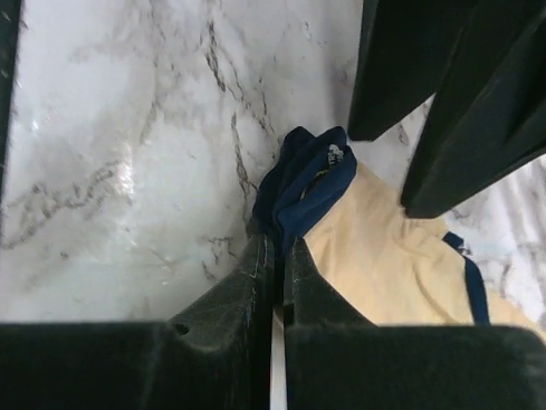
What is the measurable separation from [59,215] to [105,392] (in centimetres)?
11.9

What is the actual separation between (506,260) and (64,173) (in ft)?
0.75

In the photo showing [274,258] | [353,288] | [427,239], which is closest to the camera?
[274,258]

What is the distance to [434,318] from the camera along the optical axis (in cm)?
20.7

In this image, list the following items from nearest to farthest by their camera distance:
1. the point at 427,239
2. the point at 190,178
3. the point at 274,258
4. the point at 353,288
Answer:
the point at 274,258, the point at 190,178, the point at 353,288, the point at 427,239

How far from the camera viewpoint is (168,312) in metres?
0.15

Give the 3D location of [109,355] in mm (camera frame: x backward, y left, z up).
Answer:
(-36, 13, -12)

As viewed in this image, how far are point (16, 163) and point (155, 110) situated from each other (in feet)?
0.16

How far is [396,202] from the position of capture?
0.21 meters

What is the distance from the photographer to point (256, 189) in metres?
0.18

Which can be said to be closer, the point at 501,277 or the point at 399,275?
the point at 399,275

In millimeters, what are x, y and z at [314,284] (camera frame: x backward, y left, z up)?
(-100, -9, -18)

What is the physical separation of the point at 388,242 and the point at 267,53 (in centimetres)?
10.3

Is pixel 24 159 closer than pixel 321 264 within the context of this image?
Yes

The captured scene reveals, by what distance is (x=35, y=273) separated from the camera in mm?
134

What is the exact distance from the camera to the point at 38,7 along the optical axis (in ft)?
0.49

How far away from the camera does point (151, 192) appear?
15.6cm

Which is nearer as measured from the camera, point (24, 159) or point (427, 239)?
point (24, 159)

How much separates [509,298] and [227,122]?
0.607 ft

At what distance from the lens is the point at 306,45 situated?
20.5cm

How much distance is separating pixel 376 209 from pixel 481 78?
10.7 centimetres

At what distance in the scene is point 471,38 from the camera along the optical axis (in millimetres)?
106

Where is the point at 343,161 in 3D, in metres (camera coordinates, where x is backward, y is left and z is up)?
(-0.155, -0.025, 0.016)
